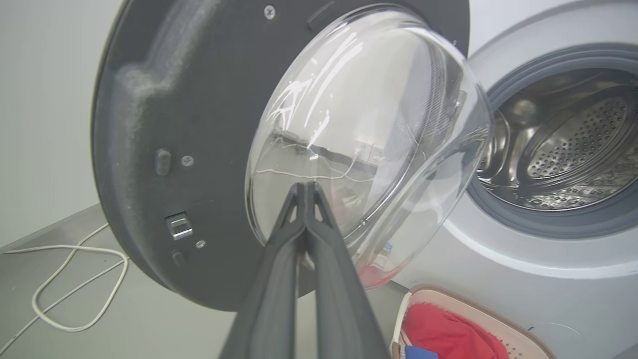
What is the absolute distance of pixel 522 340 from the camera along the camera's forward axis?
0.468m

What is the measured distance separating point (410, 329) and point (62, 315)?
79.7 centimetres

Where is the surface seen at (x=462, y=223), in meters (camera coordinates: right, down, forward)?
(0.319, 0.110, 0.527)

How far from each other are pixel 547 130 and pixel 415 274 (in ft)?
1.412

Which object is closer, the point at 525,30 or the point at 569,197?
the point at 525,30

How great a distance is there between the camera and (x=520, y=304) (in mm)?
523

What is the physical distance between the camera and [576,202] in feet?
1.404

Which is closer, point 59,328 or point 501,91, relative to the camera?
point 501,91

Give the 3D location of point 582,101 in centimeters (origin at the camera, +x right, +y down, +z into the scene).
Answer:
(42.2, -11.3, 36.3)

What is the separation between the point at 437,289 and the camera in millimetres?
529

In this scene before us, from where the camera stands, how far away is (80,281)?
23.88 inches

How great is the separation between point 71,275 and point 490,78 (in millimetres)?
1066

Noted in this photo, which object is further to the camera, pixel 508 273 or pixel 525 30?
pixel 508 273

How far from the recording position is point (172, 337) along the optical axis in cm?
52.4

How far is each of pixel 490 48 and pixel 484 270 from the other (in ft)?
1.498

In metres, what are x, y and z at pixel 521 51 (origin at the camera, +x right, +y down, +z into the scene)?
(0.322, -0.193, 0.368)

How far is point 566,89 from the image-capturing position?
36.3 centimetres

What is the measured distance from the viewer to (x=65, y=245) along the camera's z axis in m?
0.695

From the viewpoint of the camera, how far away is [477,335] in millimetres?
478

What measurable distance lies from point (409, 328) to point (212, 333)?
0.437m

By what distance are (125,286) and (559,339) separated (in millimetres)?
1051
